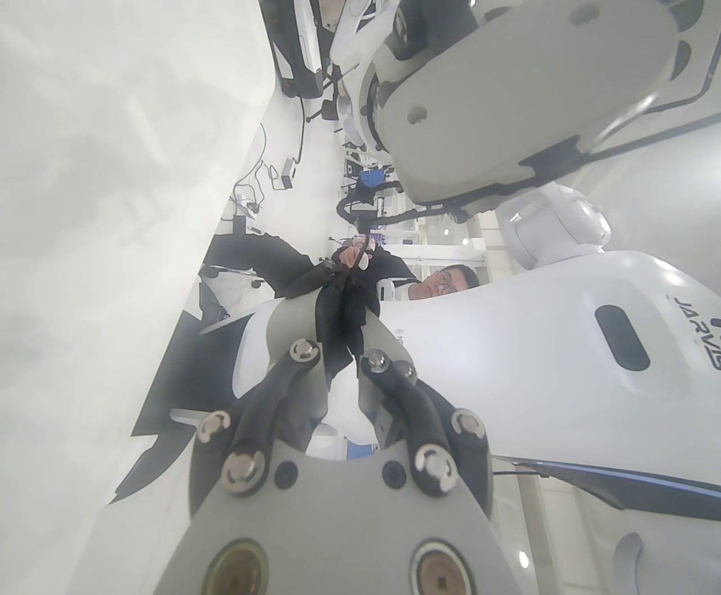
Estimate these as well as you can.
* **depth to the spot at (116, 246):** 22.1 cm.
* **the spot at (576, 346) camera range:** 27.1 cm.
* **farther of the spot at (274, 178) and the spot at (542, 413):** The spot at (274, 178).
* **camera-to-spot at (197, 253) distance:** 32.1 cm.
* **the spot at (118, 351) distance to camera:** 22.8 cm.
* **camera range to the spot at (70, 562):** 20.1 cm.
